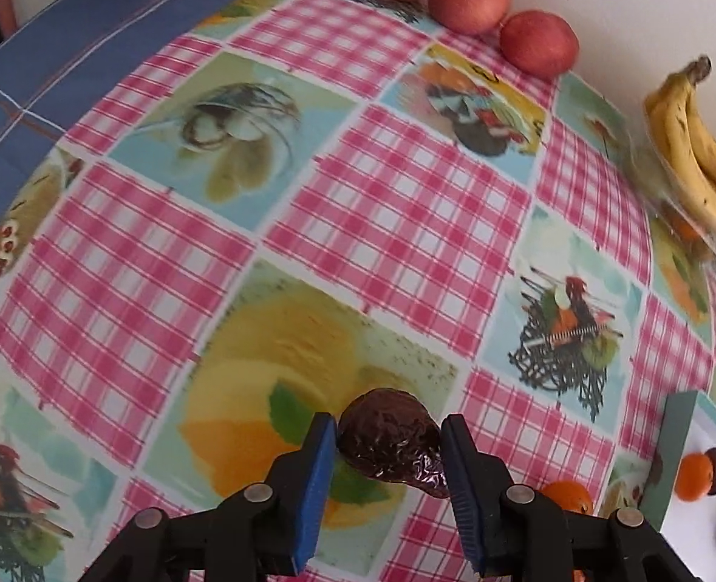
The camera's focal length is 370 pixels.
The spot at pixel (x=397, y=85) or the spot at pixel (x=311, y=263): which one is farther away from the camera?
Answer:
spot at pixel (x=397, y=85)
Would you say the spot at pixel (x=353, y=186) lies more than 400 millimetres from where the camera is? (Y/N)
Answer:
N
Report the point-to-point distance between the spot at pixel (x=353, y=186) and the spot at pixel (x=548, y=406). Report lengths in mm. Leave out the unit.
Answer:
160
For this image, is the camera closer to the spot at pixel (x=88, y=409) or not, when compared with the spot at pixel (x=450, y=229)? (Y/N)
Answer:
Y
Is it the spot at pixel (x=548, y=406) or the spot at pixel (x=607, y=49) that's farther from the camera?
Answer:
spot at pixel (x=607, y=49)
